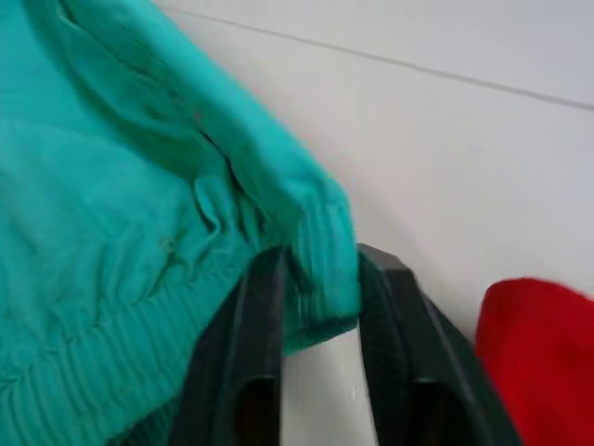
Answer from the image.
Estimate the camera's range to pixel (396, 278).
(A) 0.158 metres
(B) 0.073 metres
(B)
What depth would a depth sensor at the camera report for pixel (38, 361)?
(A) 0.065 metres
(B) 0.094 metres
(B)
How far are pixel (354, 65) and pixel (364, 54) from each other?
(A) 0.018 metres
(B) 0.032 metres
(A)
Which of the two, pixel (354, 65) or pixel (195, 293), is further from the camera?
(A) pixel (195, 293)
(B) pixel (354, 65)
(B)
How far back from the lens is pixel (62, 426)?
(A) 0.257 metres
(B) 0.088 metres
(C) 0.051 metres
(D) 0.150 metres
(B)
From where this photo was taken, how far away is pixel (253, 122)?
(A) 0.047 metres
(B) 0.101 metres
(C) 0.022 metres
(B)
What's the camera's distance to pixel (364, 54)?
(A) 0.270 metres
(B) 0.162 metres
(A)
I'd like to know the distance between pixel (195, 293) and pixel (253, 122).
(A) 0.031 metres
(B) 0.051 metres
(B)
